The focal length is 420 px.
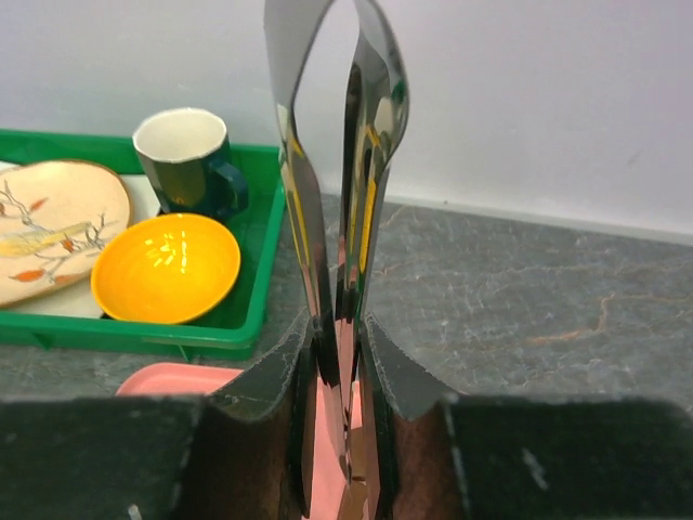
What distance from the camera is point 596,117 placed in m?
0.433

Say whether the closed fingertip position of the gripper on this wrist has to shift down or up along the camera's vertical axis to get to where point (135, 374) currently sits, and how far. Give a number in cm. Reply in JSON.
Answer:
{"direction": "down", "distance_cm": 7.2}

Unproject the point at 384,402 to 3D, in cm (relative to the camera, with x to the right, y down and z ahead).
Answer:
(0.7, 2.5, 7.3)

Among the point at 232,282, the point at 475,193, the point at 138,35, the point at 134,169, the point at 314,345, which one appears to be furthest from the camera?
the point at 475,193

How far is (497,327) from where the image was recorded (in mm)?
408

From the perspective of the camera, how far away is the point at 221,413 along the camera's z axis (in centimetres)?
3.9

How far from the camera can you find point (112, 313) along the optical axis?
1.106 feet

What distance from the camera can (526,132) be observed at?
45.9cm

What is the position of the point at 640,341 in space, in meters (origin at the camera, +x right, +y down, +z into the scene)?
(0.286, 0.078, 0.404)

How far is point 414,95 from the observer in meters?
0.447

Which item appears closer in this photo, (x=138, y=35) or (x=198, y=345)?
(x=198, y=345)

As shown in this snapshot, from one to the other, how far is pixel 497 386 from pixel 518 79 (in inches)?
11.65

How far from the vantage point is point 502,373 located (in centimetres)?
37.8

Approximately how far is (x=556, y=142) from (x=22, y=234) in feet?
1.871

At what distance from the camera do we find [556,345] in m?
0.398

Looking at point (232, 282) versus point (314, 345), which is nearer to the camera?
point (314, 345)

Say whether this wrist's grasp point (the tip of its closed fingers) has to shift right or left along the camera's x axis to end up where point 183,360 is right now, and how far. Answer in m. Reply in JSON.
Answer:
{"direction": "left", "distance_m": 0.137}

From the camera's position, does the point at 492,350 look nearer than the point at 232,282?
No

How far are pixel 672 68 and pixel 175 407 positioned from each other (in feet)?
1.676

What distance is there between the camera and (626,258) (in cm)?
47.5

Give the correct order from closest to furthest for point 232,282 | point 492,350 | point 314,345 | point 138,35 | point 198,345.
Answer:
point 314,345 < point 198,345 < point 232,282 < point 492,350 < point 138,35

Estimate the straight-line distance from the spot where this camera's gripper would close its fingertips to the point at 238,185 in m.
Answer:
0.267

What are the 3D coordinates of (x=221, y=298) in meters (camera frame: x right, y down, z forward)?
(-0.103, 0.031, 0.353)

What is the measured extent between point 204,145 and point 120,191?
0.121 m

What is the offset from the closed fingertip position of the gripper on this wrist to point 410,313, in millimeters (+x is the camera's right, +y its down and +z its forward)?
(67, 31, 265)

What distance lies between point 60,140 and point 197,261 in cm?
23.7

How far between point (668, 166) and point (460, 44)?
0.896 feet
